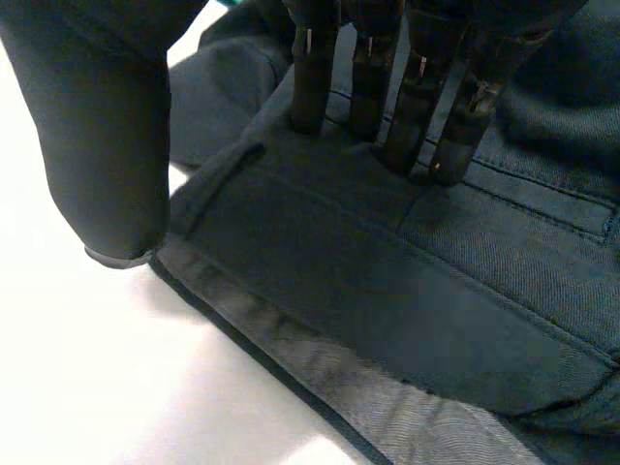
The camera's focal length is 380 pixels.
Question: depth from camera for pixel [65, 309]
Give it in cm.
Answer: It's 21.2cm away.

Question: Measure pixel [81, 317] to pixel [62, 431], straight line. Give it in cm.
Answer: The distance is about 5.7cm.

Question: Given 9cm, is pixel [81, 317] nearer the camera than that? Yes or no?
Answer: No

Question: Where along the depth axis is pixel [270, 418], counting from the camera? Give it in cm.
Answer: Around 19.2cm.

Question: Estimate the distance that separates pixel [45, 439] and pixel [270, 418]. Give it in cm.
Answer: Approximately 10.6cm.

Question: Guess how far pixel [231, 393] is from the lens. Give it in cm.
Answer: About 19.7cm.

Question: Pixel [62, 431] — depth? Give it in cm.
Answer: I'd estimate 18.0cm.

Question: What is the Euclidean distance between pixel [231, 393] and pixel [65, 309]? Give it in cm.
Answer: Around 10.5cm, point to point.

